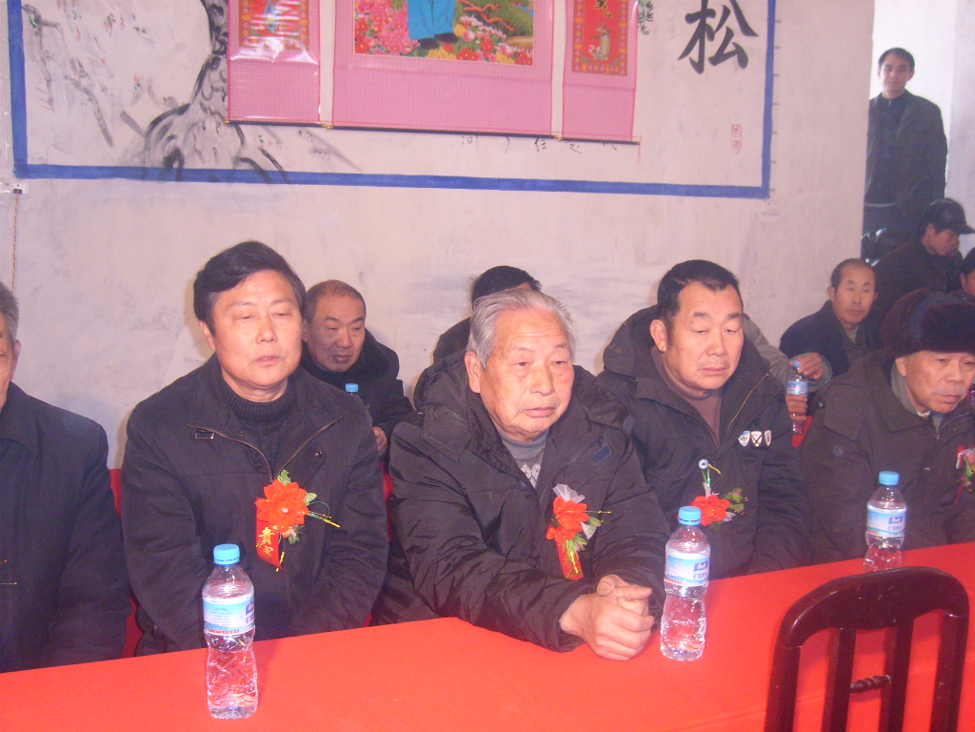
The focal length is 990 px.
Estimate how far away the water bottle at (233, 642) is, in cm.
124.0
